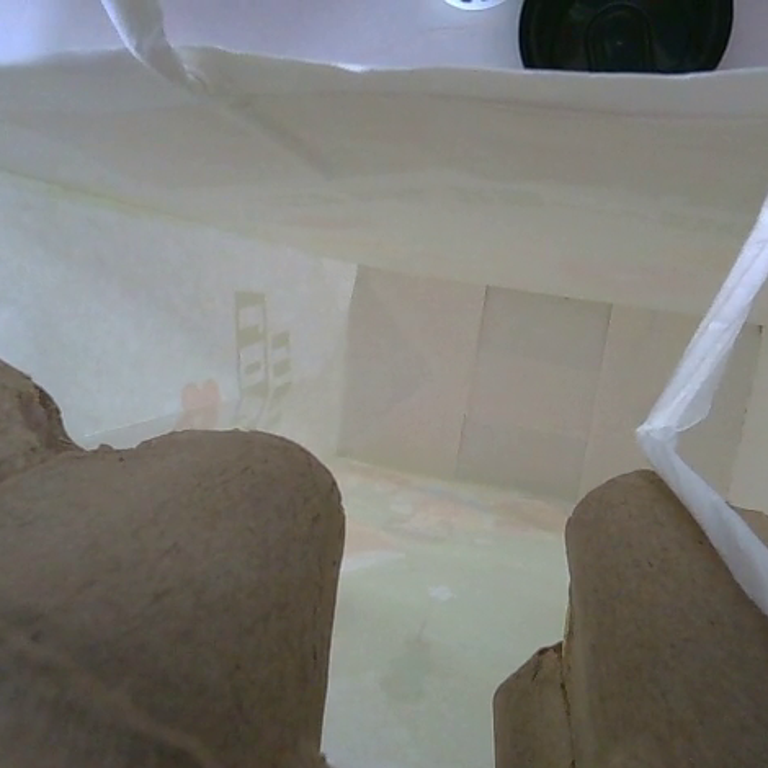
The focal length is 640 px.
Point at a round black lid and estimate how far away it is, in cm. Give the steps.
Position in the image: (633, 36)
Edges: (520, 36), (729, 36)
Size in pixels = 729 - 520 = 209 px
Actual size: about 8.8 cm
Distance = focal length * actual size / size in pixels = 640 * 8.8 / 209 = 26.9 cm
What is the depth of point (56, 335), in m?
0.406
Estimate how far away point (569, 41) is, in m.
0.297
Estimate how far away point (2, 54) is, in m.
0.368
